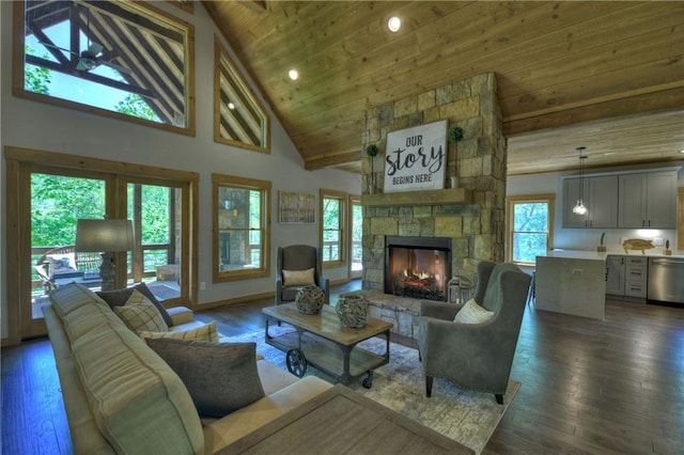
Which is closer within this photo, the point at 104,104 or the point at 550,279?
the point at 104,104

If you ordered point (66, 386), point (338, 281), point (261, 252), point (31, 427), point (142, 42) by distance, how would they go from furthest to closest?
point (338, 281), point (261, 252), point (142, 42), point (31, 427), point (66, 386)

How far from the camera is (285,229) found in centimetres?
611

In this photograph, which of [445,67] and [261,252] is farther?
[261,252]

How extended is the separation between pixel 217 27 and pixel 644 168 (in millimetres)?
8147

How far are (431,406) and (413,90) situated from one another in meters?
3.67

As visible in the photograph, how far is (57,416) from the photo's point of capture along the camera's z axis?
2.19 m

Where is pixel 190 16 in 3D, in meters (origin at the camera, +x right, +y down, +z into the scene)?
(-2.29, -3.20, 4.70)

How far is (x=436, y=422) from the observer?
2.13 metres

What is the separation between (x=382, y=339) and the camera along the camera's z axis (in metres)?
3.65

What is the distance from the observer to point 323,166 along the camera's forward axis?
614 centimetres

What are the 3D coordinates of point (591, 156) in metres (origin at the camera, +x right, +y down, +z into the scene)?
(4.50, -1.28, 5.59)

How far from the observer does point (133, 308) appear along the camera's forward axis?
2.08m

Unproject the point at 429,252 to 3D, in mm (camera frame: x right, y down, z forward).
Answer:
(1188, 343, 4227)

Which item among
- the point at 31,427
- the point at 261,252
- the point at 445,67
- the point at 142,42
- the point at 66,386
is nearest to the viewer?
the point at 66,386

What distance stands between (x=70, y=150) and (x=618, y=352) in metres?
6.62

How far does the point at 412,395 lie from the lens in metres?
2.45

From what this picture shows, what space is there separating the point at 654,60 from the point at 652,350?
301 centimetres

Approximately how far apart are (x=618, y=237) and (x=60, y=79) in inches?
374

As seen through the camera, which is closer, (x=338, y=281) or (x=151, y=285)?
(x=151, y=285)

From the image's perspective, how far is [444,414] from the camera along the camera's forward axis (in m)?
2.22

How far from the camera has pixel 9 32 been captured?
3312 millimetres

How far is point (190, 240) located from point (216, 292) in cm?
94
